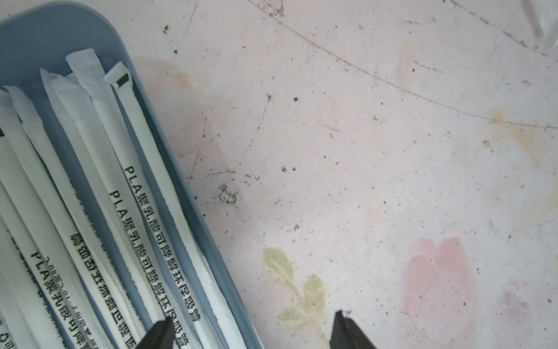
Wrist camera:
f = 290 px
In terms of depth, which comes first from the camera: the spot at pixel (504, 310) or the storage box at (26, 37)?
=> the storage box at (26, 37)
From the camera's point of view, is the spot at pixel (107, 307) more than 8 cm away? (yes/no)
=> Yes.
